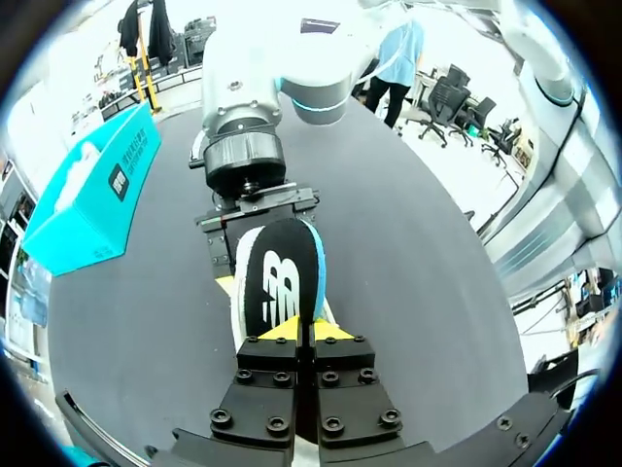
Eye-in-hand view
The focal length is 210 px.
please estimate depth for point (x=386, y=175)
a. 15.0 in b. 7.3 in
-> a
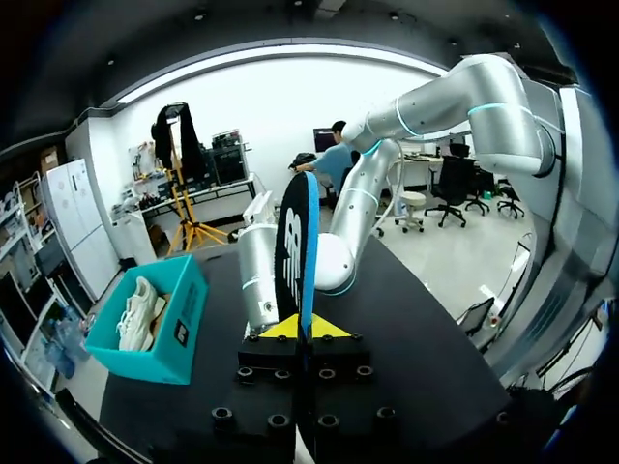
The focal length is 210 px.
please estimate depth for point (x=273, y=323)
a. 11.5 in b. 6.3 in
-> a
